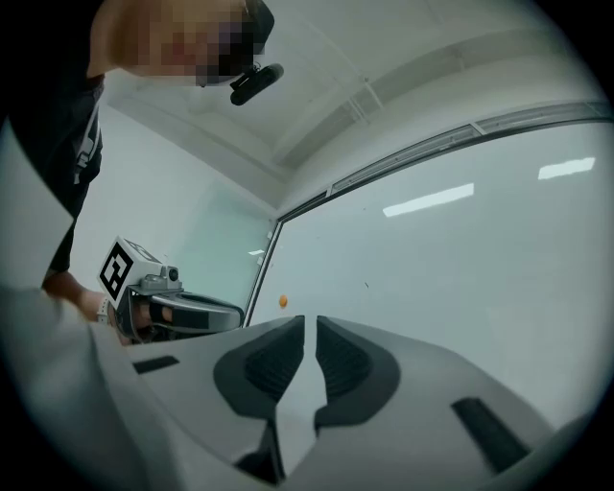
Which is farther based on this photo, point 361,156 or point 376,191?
point 361,156

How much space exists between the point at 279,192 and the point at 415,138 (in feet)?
6.455

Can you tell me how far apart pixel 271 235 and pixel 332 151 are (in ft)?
4.303

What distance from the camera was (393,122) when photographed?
3.112 feet

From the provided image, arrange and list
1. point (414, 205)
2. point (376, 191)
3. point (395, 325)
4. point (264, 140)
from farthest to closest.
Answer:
point (264, 140), point (376, 191), point (414, 205), point (395, 325)

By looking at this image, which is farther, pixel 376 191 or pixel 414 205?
pixel 376 191

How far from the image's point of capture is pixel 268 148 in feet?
7.035

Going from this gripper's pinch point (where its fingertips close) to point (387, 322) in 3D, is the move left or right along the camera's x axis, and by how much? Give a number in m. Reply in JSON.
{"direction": "right", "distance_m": 0.119}

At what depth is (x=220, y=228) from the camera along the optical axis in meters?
1.384

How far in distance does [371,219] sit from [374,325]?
200mm

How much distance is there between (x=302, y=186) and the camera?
1.732 m

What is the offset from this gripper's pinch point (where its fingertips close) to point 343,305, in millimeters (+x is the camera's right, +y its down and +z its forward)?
(70, 55, 137)

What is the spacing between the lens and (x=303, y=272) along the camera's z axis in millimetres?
369

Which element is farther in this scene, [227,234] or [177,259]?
[227,234]

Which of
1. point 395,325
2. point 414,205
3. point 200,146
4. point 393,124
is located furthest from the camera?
point 200,146

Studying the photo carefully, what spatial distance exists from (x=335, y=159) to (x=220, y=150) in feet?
5.556

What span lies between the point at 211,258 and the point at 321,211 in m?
1.329

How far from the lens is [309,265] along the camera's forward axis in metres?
0.367

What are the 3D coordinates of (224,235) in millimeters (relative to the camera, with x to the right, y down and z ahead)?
(-883, -102, 1407)

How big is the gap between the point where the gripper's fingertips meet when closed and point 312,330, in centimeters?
19.9

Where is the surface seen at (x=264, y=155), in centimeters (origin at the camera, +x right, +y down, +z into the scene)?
(-72.7, -147.2, 211.2)

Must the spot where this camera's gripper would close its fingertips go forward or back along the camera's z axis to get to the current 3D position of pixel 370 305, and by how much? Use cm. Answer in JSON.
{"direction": "forward", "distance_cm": 10.1}

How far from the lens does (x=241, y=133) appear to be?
1.856 meters

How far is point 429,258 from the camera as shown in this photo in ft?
0.561

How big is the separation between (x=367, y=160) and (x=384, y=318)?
116.9 centimetres

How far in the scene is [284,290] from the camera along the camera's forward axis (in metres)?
0.400

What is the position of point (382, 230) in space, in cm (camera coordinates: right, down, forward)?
(13.7, -2.7, 25.2)
